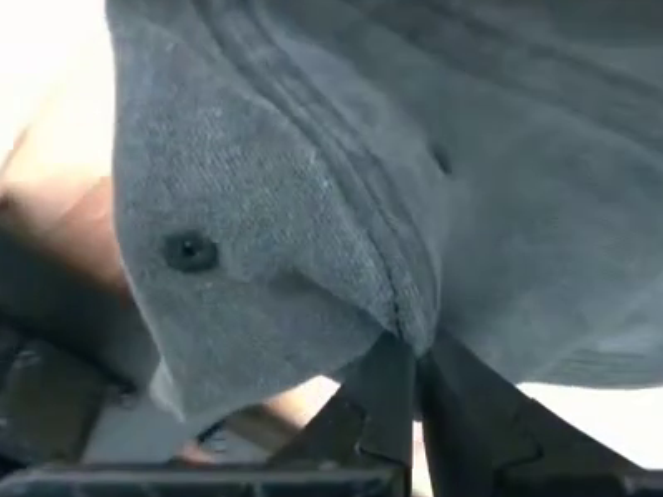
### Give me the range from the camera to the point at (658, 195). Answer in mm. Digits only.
157

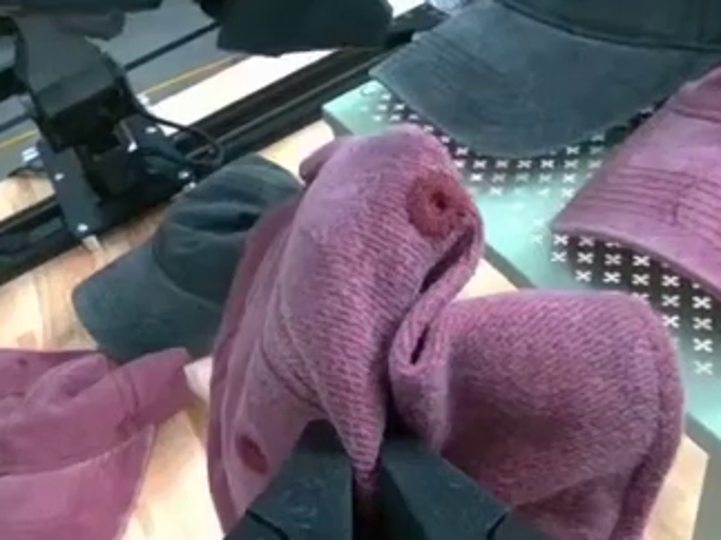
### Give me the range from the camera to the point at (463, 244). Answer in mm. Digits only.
104

